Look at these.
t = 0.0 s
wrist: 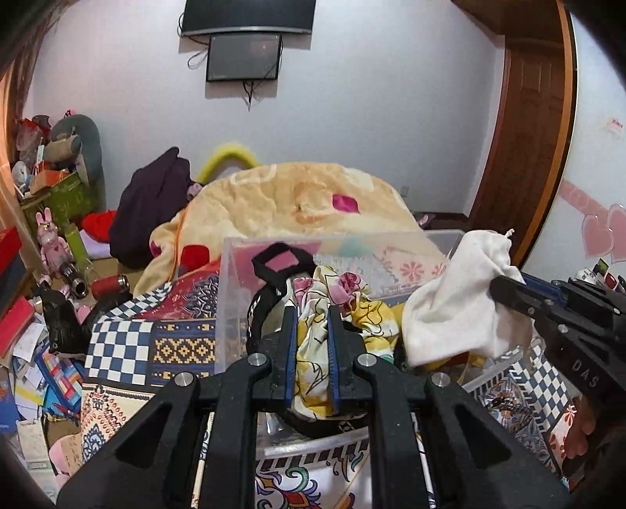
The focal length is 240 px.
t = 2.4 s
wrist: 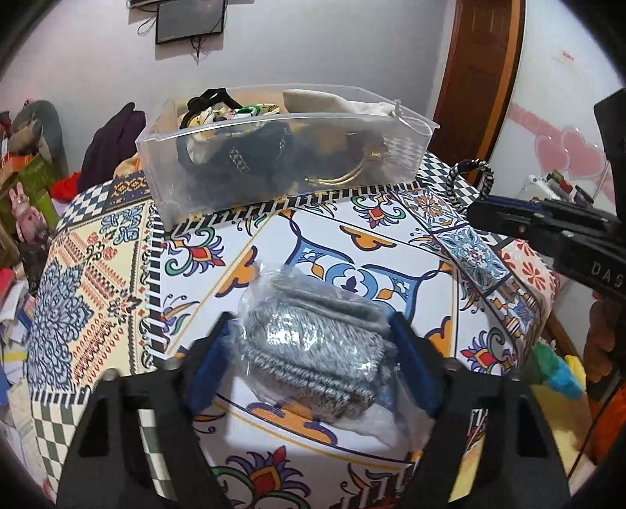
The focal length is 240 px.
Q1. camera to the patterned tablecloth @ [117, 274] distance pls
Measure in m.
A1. 0.131 meters.

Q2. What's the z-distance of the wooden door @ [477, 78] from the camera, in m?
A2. 1.253 meters.

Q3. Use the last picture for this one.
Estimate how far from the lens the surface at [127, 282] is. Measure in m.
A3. 0.128 meters.

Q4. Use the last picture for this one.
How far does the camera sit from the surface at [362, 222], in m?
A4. 0.188 meters.

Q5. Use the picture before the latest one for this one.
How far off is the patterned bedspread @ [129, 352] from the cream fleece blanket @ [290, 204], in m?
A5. 0.572 meters.

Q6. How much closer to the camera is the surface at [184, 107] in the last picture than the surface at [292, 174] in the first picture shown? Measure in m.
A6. 0.495 meters.

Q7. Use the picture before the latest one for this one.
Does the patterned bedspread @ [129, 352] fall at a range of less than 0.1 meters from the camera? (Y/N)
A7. N.

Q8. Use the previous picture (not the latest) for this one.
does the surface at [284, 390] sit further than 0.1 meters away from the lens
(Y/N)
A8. N.

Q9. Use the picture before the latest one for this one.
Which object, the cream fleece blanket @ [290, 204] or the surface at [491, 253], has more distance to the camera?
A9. The cream fleece blanket @ [290, 204].

